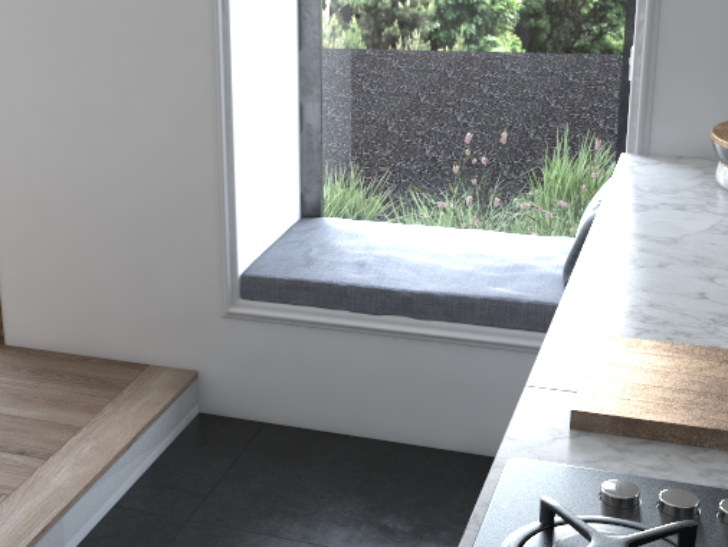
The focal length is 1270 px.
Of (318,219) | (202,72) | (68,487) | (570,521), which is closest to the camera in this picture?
(570,521)

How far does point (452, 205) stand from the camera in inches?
161

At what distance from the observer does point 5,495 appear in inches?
123

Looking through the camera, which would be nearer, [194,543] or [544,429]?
[544,429]

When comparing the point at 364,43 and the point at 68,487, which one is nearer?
the point at 68,487

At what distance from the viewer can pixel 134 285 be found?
150 inches

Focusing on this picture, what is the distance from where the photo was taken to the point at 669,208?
9.39 feet

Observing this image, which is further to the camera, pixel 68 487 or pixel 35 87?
pixel 35 87

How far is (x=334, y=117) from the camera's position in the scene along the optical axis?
410cm

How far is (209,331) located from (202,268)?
0.20 m

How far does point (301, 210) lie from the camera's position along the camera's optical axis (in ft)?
13.9

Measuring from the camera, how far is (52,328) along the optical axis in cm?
395

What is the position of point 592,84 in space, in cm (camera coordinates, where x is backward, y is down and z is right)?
(-386, -55, 65)

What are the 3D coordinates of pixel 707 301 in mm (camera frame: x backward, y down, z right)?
(-2339, 48, 585)

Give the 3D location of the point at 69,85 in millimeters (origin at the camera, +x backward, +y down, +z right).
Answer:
(-3649, -553, -859)

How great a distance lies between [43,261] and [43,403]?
19.6 inches

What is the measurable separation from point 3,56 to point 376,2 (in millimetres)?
1147

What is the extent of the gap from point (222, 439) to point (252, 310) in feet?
1.28

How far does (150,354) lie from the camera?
3.88 m

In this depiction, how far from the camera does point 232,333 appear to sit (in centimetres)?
377

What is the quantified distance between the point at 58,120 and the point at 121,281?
1.73ft

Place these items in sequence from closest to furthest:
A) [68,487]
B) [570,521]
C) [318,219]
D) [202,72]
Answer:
[570,521] < [68,487] < [202,72] < [318,219]

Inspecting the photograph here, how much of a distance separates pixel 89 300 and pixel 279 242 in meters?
0.62
